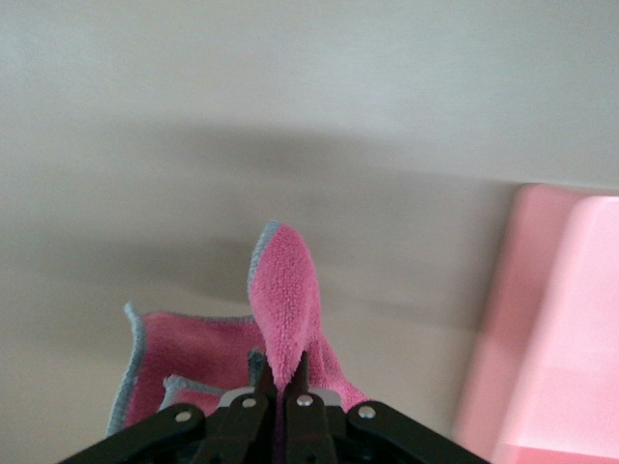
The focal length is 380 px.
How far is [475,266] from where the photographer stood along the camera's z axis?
368 mm

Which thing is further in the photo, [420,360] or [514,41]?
[420,360]

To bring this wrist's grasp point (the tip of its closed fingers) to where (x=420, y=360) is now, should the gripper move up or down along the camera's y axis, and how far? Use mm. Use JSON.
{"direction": "down", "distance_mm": 77}

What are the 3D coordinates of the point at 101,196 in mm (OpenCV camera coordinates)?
(-209, -37, 368)

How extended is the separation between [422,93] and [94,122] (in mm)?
301

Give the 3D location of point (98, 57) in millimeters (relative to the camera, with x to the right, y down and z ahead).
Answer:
(-191, -157, 330)

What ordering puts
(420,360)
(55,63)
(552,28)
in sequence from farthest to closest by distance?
(420,360) > (55,63) > (552,28)

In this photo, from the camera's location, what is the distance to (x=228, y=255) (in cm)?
38.0

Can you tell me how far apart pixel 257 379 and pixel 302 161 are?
241mm

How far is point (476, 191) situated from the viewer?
1.138ft

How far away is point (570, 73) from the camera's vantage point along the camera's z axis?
1.030ft

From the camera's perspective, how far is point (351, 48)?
318mm

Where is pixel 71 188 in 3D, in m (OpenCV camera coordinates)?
(-0.239, -0.045, 0.368)

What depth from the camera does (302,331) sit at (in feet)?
0.471

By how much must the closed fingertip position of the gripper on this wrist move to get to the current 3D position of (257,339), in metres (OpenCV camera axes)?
(-0.016, -0.007, 0.023)

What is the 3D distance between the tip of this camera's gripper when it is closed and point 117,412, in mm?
82

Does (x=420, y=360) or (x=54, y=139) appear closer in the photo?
(x=54, y=139)

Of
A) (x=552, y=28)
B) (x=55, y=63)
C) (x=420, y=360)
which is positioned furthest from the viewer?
(x=420, y=360)

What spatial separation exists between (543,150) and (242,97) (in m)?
0.274

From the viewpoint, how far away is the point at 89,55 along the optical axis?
330 millimetres

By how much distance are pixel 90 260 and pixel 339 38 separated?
330mm

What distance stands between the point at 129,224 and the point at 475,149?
34.1 centimetres

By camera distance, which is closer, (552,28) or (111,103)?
(552,28)

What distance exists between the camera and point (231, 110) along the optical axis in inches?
13.31

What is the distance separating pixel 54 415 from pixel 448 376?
1.538 feet

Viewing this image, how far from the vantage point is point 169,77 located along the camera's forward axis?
33.2 centimetres

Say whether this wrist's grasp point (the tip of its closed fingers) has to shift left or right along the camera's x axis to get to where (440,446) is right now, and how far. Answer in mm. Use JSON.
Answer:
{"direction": "right", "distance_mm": 43}
